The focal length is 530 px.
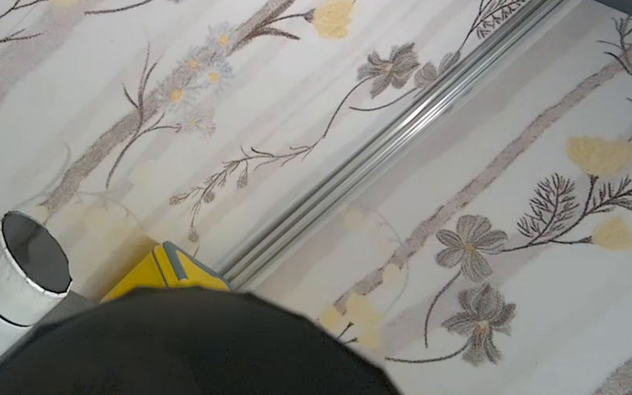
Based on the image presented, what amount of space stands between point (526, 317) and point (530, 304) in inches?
0.70

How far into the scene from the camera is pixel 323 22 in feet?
2.647

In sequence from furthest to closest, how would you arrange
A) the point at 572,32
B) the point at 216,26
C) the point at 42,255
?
the point at 572,32
the point at 216,26
the point at 42,255

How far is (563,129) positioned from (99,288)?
0.779 m

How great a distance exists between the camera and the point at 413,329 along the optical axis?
902 mm

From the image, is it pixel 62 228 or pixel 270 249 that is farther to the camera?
pixel 270 249

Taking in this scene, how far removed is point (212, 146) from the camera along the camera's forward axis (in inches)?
32.46

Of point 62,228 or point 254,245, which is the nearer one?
point 62,228

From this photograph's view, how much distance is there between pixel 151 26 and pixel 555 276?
0.647 metres

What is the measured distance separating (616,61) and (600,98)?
6.7cm

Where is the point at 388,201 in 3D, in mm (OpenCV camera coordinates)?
(113, 1, 998)

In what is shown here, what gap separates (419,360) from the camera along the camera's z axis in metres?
0.883

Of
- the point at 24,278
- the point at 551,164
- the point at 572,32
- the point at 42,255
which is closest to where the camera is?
the point at 24,278

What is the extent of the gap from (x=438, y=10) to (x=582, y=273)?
16.51 inches

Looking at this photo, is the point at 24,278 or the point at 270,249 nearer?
the point at 24,278

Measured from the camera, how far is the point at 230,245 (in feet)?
3.255

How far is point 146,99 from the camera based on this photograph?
702mm

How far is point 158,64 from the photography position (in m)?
0.679

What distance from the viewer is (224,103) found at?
787 millimetres

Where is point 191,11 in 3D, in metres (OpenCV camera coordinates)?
(-0.163, -0.230, 0.663)

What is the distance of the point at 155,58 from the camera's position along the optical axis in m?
0.669

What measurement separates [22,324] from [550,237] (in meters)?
0.769

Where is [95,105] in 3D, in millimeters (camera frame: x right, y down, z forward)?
(-293, -114, 657)
